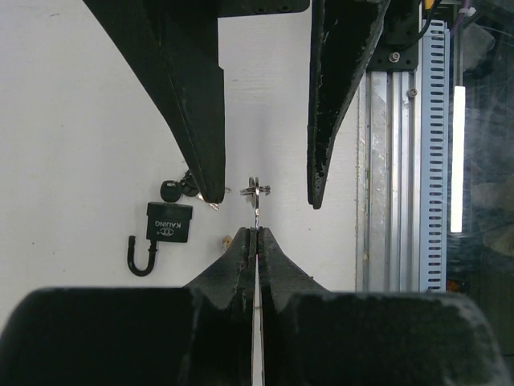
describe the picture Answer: Dark gripper jaws reach over a pale surface where an open padlock and keys are lying, with rails and a slotted strip off to the right.
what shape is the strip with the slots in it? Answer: It's long, straight and narrow, with rows of small slots along it.
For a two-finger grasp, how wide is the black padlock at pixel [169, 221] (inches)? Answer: 2.0 in
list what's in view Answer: Dark gripper fingers, an open padlock, some keys, a small metal screw-like part, a pale flat surface, metal rails and a slotted strip.
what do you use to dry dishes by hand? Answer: a tea towel
